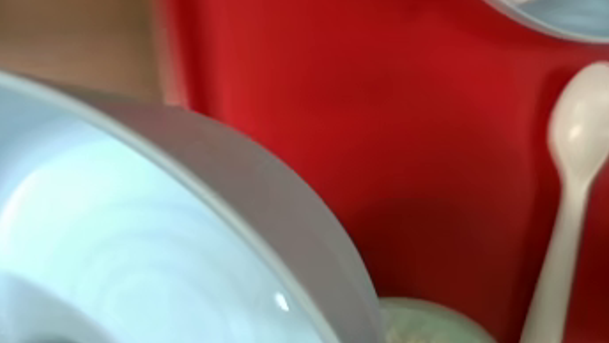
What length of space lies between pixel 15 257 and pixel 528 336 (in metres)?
0.219

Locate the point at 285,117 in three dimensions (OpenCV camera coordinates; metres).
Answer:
(-0.007, -0.023, 0.252)

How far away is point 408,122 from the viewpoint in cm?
25.5

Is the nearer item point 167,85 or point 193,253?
point 193,253

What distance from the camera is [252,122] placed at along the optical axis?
0.251m

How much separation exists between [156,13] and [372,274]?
0.478 feet

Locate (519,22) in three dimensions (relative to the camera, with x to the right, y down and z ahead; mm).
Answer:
(96, -67, 247)

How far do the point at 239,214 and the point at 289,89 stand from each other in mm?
181

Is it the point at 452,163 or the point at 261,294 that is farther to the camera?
the point at 452,163

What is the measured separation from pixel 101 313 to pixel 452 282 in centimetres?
17.5

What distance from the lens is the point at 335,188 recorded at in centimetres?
25.7

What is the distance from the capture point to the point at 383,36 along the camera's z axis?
9.86 inches

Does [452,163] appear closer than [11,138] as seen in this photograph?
No

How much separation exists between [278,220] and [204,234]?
0.123 ft

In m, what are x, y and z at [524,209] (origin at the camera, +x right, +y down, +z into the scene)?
(0.104, 0.018, 0.261)

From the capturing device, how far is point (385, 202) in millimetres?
259

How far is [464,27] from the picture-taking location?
9.88 inches

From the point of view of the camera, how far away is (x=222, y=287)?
4.82 inches

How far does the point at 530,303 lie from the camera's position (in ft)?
0.873

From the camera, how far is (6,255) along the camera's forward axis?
13.7cm

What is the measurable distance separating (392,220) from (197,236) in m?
0.152
